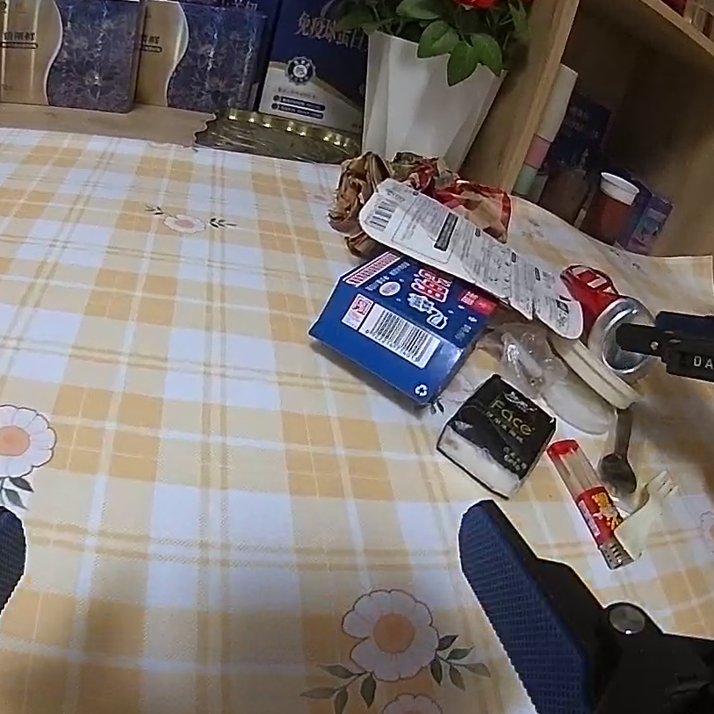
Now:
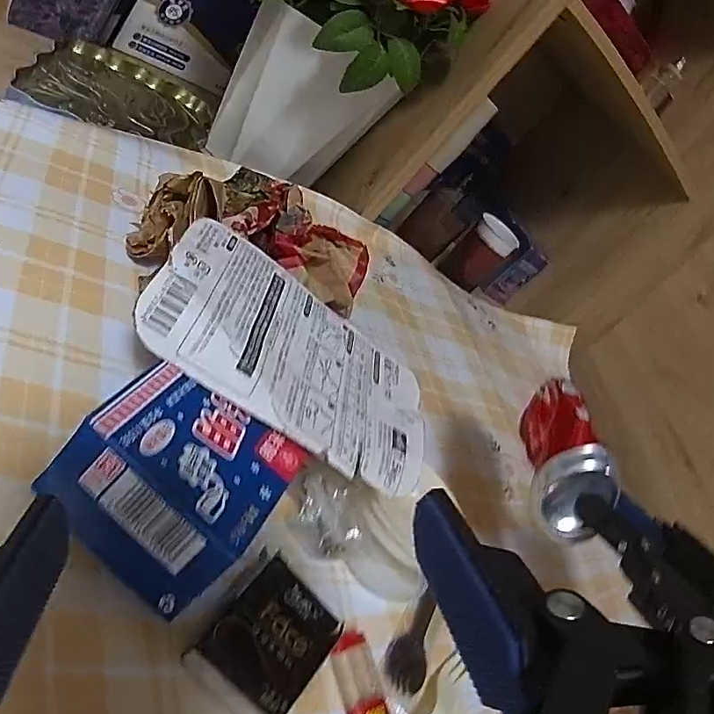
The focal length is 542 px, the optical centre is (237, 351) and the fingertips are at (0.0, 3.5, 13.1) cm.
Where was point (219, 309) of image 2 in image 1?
[416, 217]
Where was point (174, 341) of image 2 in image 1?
[389, 233]
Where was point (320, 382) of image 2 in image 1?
[496, 268]
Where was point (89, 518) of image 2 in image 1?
[354, 344]
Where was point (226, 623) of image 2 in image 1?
[466, 409]
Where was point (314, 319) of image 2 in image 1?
[484, 239]
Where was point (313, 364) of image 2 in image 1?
[489, 259]
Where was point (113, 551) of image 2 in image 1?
[376, 362]
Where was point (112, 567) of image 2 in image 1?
[378, 374]
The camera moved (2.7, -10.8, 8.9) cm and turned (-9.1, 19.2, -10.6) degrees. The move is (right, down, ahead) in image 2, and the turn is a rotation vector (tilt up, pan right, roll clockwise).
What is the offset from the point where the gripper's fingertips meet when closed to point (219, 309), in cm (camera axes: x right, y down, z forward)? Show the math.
In image 1: (416, 217)
Lens distortion: small
Corrected for the turn = (416, 217) rotated by (9.1, -19.2, 10.6) degrees = (262, 151)
Disparity in y = 151 − 309 = -158 px
Pixels from centre = 151 − 351 = -200 px
Depth = (focal length × move down − pixels from centre × move ahead) ÷ disparity = (542 × (-10.8) − (-200) × 8.9) ÷ (-158) = (-5853.6 − (-1780)) ÷ (-158) = -4073.6 ÷ (-158) = 25.8 cm
Right of the camera = (x − centre x) × depth ÷ focal length = (219 − 237) × 25.8 ÷ 542 = -0.9 cm
Down from the camera = (y − centre y) × depth ÷ focal length = (309 − 351) × 25.8 ÷ 542 = -2.0 cm
Offset = (right, down, depth) − fingertips = (-0.9, -2.0, 25.8) − (0.0, 3.5, 13.1) = (-0.9, -5.5, 12.7) cm
Would the fingertips close on that exact spot? no
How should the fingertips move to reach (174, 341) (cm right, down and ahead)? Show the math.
In image 1: (389, 233)
Lens distortion: small
Corrected for the turn = (389, 233) rotated by (9.1, -19.2, 10.6) degrees = (234, 160)
Disparity in y = 160 − 341 = -181 px
Pixels from centre = 160 − 351 = -191 px
Depth = (focal length × move down − pixels from centre × move ahead) ÷ disparity = (542 × (-10.8) − (-191) × 8.9) ÷ (-181) = (-5853.6 − (-1699.9)) ÷ (-181) = -4153.7 ÷ (-181) = 22.9 cm
Right of the camera = (x − centre x) × depth ÷ focal length = (174 − 237) × 22.9 ÷ 542 = -2.7 cm
Down from the camera = (y − centre y) × depth ÷ focal length = (341 − 351) × 22.9 ÷ 542 = -0.4 cm
Offset = (right, down, depth) − fingertips = (-2.7, -0.4, 22.9) − (0.0, 3.5, 13.1) = (-2.7, -3.9, 9.8) cm
Would the fingertips close on that exact spot? no
